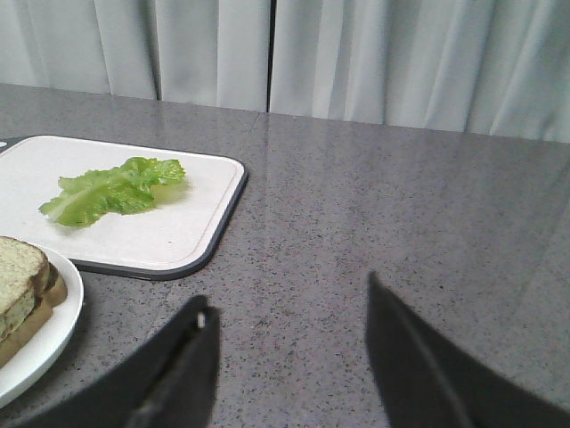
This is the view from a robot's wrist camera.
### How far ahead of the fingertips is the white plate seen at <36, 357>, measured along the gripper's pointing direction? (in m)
I'd say 0.145 metres.

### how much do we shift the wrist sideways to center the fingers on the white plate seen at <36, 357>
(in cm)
17.0 centimetres to the left, roughly.

